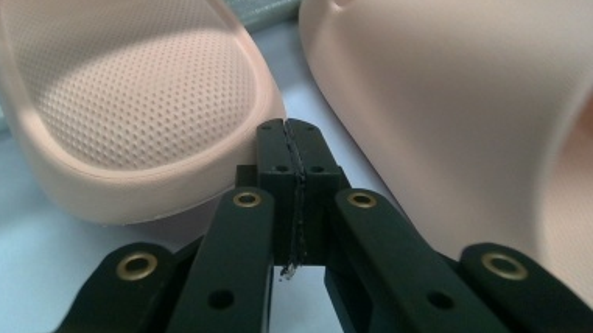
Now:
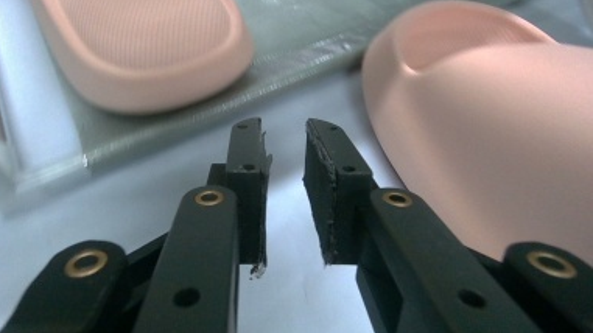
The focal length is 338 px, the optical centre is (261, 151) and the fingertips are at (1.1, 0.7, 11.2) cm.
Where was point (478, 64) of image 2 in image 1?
out of view
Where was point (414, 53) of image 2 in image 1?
out of view
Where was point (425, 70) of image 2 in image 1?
[349, 5]
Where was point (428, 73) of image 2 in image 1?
[352, 7]
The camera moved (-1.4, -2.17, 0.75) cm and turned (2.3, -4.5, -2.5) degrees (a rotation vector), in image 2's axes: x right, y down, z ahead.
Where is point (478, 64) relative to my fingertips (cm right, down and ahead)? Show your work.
Same point in image 1: out of view, so can't triangulate
Depth ≈ 11.8 cm
Right of the camera = (x - centre x) · depth / focal length = (478 - 261) · 11.8 / 338 = 7.6 cm
Down from the camera = (y - centre y) · depth / focal length = (64 - 151) · 11.8 / 338 = -3.0 cm
Offset = (right, down, depth) - fingertips = (7.6, -3.0, 11.8) - (1.1, 0.7, 11.2) = (6.5, -3.7, 0.6) cm
Between the fingers? no
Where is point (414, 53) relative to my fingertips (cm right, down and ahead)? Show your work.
Same point in image 1: out of view, so can't triangulate
Depth ≈ 14.7 cm
Right of the camera = (x - centre x) · depth / focal length = (414 - 261) · 14.7 / 338 = 6.7 cm
Down from the camera = (y - centre y) · depth / focal length = (53 - 151) · 14.7 / 338 = -4.3 cm
Offset = (right, down, depth) - fingertips = (6.7, -4.3, 14.7) - (1.1, 0.7, 11.2) = (5.6, -5.0, 3.5) cm
Between the fingers? no
